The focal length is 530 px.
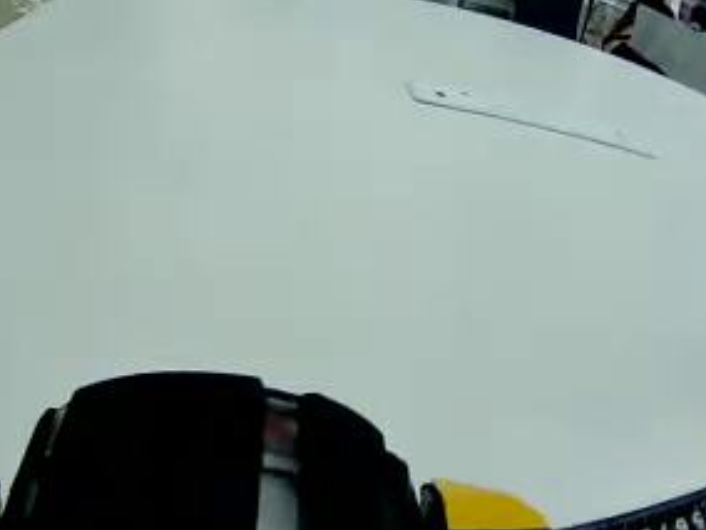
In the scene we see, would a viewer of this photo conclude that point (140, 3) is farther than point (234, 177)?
Yes

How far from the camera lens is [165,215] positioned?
0.817 ft

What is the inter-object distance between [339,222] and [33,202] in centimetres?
16.1

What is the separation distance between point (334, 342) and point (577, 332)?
5.07 inches

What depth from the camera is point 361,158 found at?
341 mm

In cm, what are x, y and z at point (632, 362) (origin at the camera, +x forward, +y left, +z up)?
(24.1, -14.6, -4.9)

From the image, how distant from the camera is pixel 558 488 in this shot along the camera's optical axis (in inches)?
6.95

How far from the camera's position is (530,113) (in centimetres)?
50.5

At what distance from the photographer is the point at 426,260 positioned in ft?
0.877

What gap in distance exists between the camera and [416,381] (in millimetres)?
203

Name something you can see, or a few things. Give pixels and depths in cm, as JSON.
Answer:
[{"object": "black tape measure case", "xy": [212, 521], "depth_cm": 6.8}, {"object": "white power strip", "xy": [530, 115], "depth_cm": 50.0}]

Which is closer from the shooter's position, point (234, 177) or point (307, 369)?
point (307, 369)

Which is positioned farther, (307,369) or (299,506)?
(307,369)

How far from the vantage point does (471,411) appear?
0.646 ft

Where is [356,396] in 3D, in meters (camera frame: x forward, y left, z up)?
(0.191, -0.002, -0.048)

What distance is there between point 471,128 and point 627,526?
343mm

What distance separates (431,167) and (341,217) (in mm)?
100

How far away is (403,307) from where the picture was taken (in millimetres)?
236
